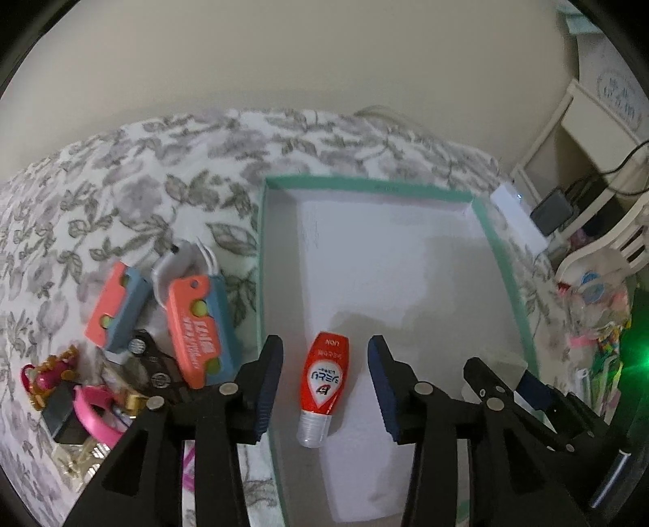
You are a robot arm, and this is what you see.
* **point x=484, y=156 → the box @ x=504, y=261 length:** 285 millimeters.
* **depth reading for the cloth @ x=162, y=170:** 228 millimeters.
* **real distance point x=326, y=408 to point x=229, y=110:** 397 millimeters.
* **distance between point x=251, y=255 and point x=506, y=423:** 198 millimeters.
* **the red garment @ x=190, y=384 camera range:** Not in this picture.
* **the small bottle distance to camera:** 144 millimeters.
